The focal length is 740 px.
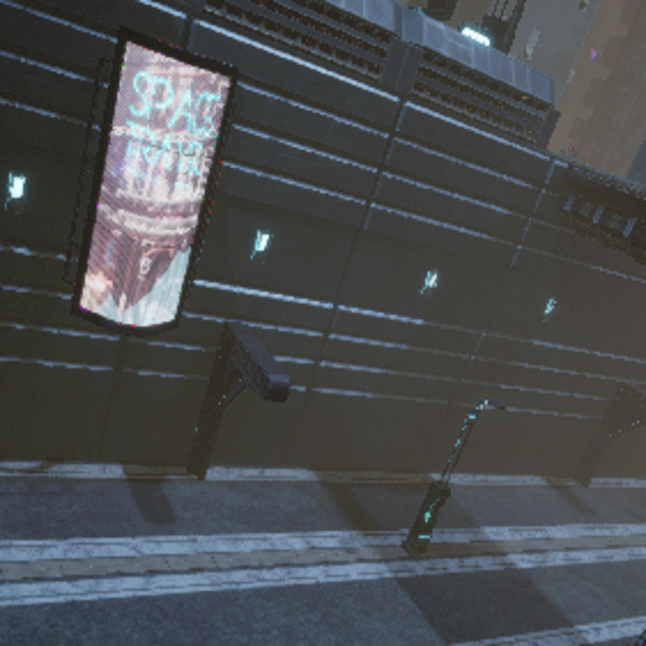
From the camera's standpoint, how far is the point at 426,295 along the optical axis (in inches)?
961

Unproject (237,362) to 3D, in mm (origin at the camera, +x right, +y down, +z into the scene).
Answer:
(-2259, 1226, 20364)

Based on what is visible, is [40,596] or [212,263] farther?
[212,263]

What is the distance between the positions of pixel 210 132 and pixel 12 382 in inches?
318

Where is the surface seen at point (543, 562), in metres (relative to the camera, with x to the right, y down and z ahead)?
(7.58, 8.25, 23.71)

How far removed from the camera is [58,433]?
20.8 meters

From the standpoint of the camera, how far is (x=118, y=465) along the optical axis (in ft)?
71.5

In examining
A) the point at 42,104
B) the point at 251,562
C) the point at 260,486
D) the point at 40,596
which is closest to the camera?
the point at 40,596

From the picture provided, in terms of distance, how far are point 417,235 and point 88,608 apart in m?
14.0

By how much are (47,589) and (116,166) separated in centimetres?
994

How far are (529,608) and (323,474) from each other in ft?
27.0

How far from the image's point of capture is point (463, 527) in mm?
24355

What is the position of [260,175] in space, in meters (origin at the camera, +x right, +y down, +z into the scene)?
(-1.53, -3.61, 20.30)

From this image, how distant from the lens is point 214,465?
23.4m

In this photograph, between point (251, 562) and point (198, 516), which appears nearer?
point (251, 562)

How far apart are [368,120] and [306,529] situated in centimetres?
1166

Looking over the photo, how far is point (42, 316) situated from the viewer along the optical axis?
19.3 metres

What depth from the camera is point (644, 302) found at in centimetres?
2896

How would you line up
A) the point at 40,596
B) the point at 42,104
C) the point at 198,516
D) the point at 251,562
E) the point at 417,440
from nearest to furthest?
the point at 40,596
the point at 42,104
the point at 251,562
the point at 198,516
the point at 417,440

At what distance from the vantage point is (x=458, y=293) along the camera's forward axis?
24.9 metres

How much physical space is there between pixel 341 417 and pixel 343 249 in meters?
5.87

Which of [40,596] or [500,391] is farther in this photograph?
[500,391]

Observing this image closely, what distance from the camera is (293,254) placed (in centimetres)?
2179
